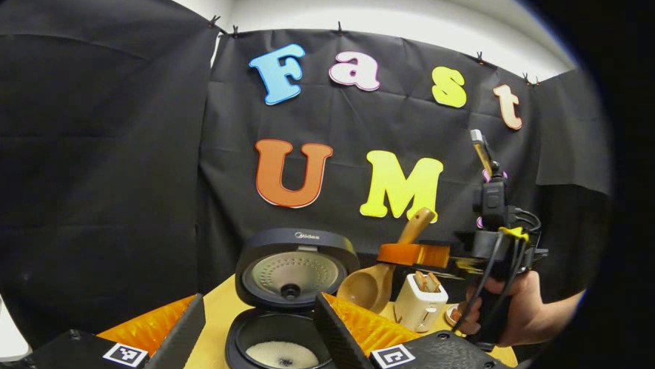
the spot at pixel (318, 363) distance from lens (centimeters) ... 38
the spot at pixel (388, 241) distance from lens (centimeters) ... 93
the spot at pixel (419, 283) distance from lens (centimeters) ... 65
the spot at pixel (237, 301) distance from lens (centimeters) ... 61
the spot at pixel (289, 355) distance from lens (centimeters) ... 39
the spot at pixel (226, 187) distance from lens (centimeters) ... 92
